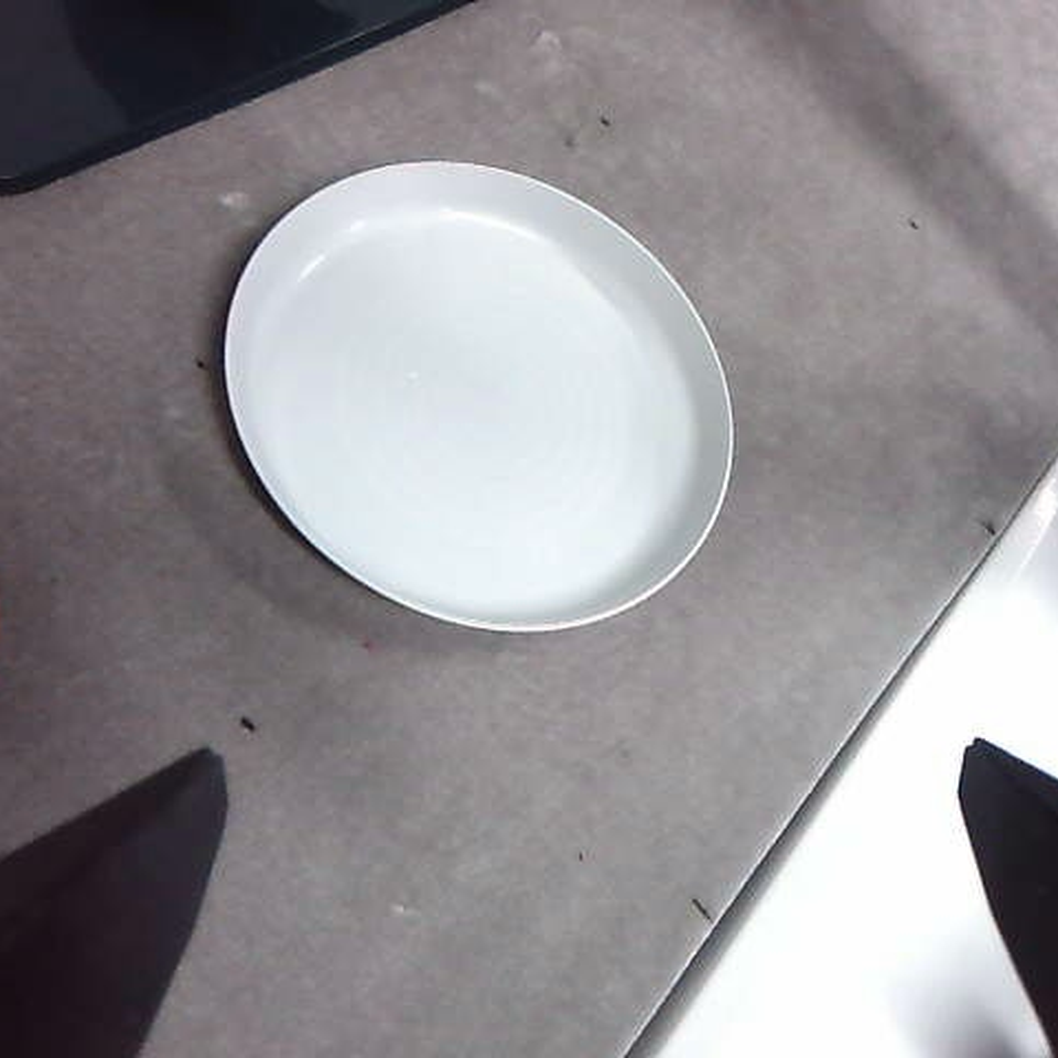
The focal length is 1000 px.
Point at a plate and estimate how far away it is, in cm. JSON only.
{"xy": [474, 395], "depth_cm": 37.1}
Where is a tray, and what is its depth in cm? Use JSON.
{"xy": [7, 91], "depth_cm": 34.3}
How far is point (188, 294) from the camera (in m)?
0.347
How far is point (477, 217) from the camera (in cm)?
39.6
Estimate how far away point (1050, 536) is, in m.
0.463
